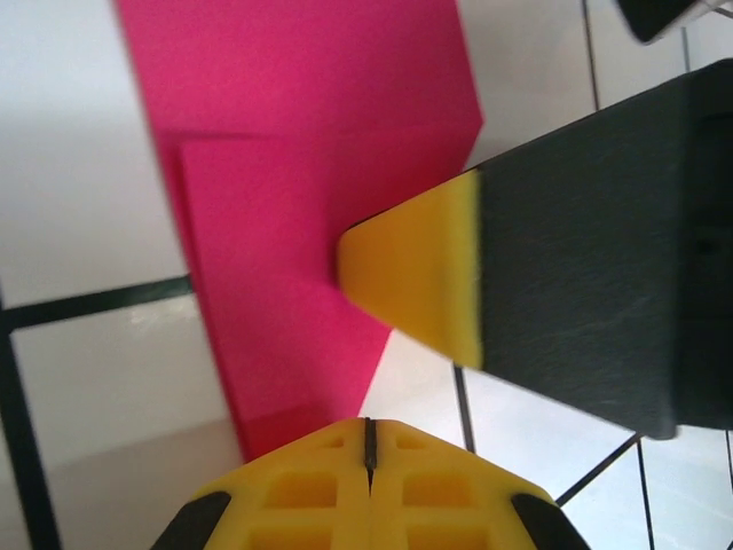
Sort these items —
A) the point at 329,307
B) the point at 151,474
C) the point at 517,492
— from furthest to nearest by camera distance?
the point at 329,307
the point at 151,474
the point at 517,492

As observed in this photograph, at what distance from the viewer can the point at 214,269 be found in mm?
92

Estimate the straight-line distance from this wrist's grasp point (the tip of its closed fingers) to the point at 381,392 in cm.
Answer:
2.3

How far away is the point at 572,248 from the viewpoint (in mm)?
72

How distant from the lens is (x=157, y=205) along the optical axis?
8.6 centimetres

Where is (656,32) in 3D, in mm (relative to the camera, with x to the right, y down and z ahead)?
(74, -62, 113)

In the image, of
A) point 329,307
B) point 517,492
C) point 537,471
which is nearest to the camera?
point 517,492

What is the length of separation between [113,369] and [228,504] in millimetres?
36

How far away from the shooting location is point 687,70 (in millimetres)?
235

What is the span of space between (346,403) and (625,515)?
151mm

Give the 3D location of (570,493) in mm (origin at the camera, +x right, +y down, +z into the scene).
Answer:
(75, 78, 163)

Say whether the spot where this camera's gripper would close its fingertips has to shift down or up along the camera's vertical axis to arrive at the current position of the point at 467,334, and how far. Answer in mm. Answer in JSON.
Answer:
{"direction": "up", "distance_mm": 24}

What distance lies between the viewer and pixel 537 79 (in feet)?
0.52

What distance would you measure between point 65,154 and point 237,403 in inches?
2.21

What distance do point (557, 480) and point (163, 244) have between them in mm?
150

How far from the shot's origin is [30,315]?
7.4cm

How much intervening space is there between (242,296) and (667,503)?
0.733 ft

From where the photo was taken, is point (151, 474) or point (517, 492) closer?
point (517, 492)

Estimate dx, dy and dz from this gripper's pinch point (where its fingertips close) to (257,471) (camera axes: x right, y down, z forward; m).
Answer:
(-0.018, -0.004, -0.024)

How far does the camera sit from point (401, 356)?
11.9 cm

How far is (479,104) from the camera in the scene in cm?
14.0

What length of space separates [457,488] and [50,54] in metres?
0.10

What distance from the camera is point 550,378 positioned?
75mm

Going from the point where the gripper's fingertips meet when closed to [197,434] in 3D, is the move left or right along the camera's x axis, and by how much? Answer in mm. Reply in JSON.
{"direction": "left", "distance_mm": 34}

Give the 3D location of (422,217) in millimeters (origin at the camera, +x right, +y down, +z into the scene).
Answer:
(10, -11, 82)

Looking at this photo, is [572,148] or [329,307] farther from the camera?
[329,307]

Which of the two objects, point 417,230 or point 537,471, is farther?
point 537,471
